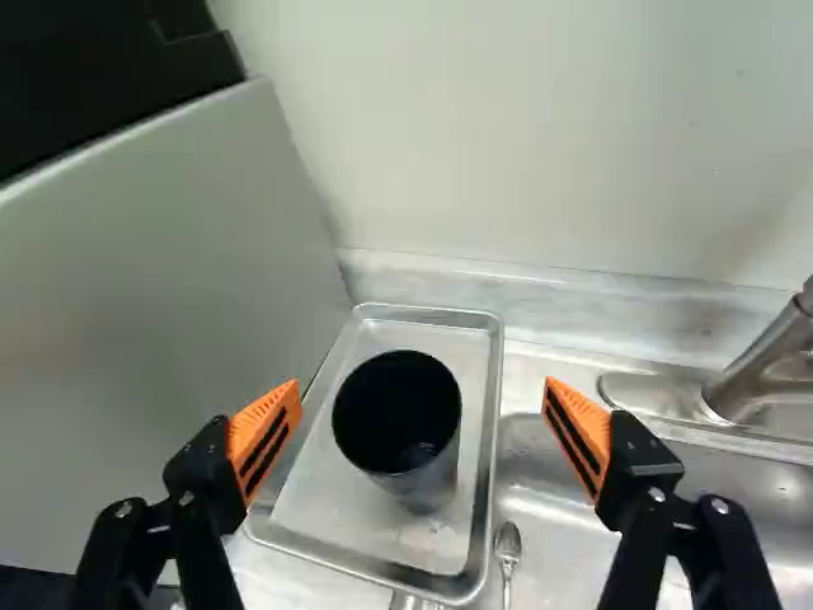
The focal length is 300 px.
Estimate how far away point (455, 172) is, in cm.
34.9
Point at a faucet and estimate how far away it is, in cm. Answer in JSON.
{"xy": [732, 394], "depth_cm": 30.8}
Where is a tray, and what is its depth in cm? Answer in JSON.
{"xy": [328, 517], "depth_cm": 31.1}
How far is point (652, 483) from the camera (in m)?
0.107
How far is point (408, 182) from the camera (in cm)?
37.4
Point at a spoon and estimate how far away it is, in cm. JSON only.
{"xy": [506, 540], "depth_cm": 43.6}
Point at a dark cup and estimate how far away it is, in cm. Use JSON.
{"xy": [396, 409], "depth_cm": 26.9}
